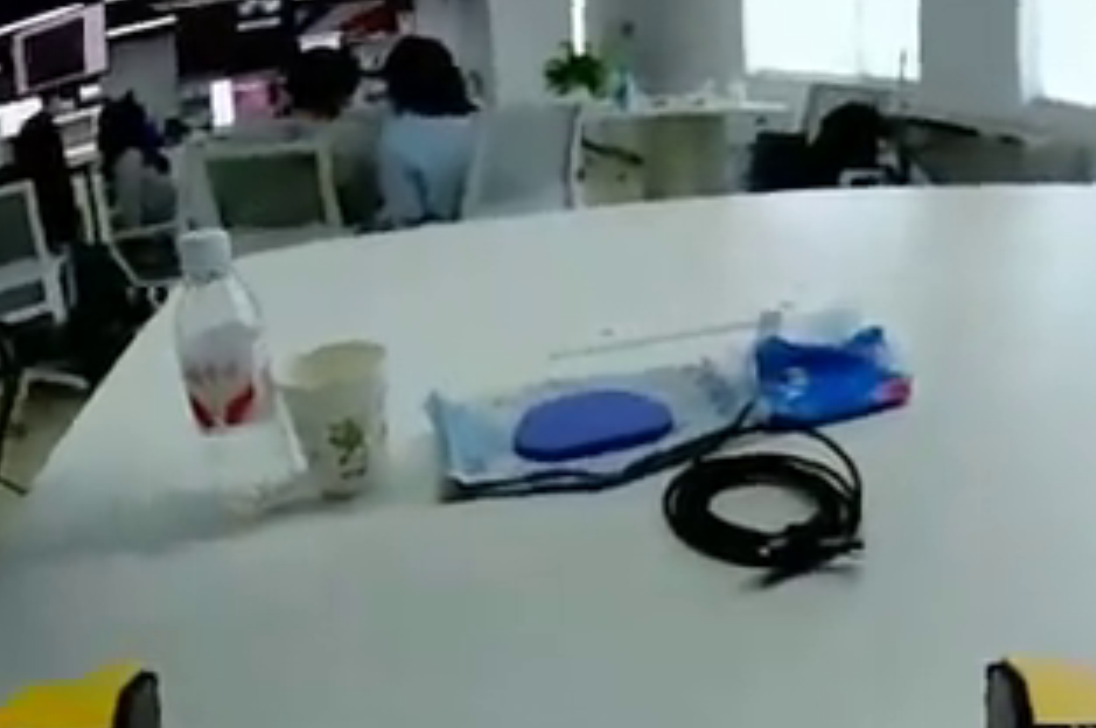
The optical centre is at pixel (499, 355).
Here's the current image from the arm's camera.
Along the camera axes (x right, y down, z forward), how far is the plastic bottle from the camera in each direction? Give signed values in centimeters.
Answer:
(-19.3, -2.3, 40.0)
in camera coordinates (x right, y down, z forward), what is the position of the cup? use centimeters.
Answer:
(-12.8, 1.2, 42.4)
